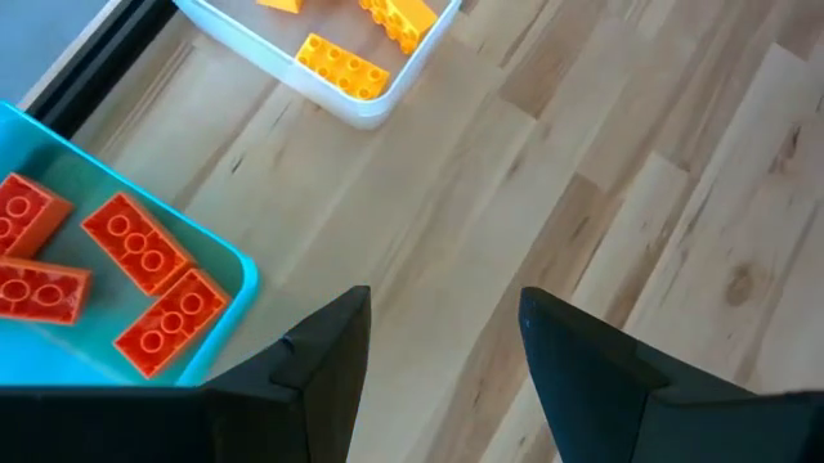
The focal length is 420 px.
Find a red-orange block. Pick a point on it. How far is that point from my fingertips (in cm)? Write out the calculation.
Where the fingertips would meet: pixel (453, 308), depth ~ 11.0 cm
Red-orange block: pixel (44, 288), depth ~ 25.1 cm
Ahead = object depth - fingertip depth = 25.1 - 11.0 = 14.1 cm
Right of the fingertips ~ -23.6 cm
Down from the fingertips ~ 1.3 cm
Distance = sqrt(ahead**2 + right**2 + down**2) = sqrt(14.1**2 + (-23.6)**2 + 1.3**2) = 27.5 cm
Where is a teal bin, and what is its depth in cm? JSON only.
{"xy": [53, 354], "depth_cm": 26.9}
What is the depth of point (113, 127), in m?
0.294
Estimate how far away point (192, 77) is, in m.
0.303
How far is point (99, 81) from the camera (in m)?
0.287
